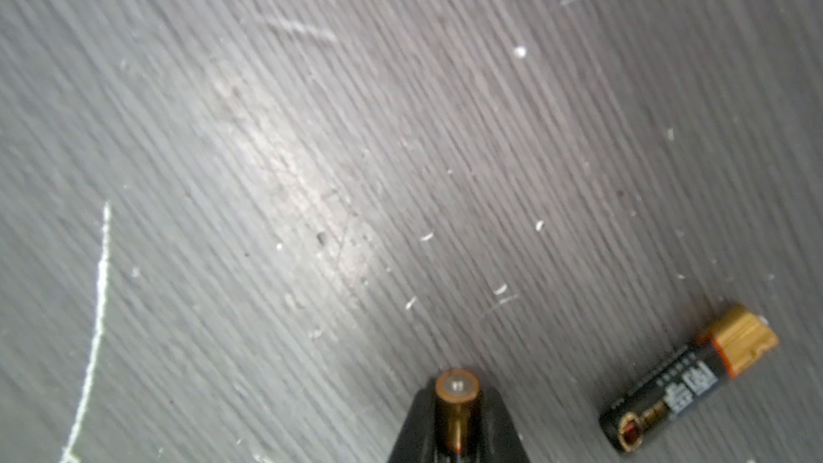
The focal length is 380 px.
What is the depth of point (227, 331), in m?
0.09
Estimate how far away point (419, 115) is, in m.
0.08
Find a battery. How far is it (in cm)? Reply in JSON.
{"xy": [738, 338], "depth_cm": 8.3}
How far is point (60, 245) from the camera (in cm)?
9.1
